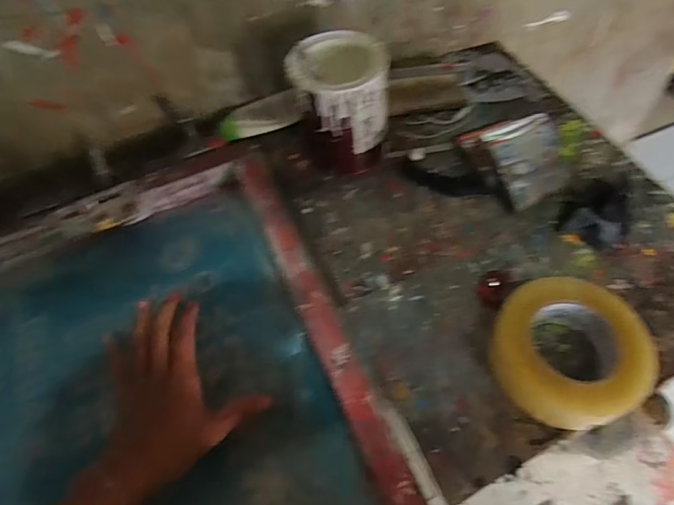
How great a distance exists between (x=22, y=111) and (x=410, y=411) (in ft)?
1.88

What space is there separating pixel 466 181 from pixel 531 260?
13.5 centimetres

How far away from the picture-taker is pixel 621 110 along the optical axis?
3.170 ft

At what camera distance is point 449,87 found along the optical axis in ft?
2.08

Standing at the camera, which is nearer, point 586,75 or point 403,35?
point 403,35

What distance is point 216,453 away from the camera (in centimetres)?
39.5

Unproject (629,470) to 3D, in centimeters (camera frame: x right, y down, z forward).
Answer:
(25.7, 19.2, 35.8)

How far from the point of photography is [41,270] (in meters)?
0.56

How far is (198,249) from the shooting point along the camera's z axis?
543mm

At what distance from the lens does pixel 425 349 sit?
1.453ft

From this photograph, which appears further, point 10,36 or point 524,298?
point 10,36

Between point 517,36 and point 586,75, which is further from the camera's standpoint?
point 586,75

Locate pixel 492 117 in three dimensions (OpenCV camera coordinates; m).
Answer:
(0.227, -0.196, 0.609)

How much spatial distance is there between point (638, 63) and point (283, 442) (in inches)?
39.65

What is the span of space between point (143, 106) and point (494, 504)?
0.65 m

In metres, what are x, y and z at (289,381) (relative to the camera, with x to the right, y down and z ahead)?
(-0.045, 0.127, 0.432)

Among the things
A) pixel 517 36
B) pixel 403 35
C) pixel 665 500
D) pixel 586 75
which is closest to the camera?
pixel 665 500

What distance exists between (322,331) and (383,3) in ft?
1.59

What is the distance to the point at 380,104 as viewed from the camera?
0.50m

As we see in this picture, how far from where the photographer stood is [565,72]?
2.666ft

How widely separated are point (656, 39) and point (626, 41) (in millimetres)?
86

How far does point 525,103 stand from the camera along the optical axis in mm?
622

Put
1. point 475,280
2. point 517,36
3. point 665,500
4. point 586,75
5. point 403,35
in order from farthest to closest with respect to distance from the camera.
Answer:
point 586,75
point 517,36
point 403,35
point 475,280
point 665,500
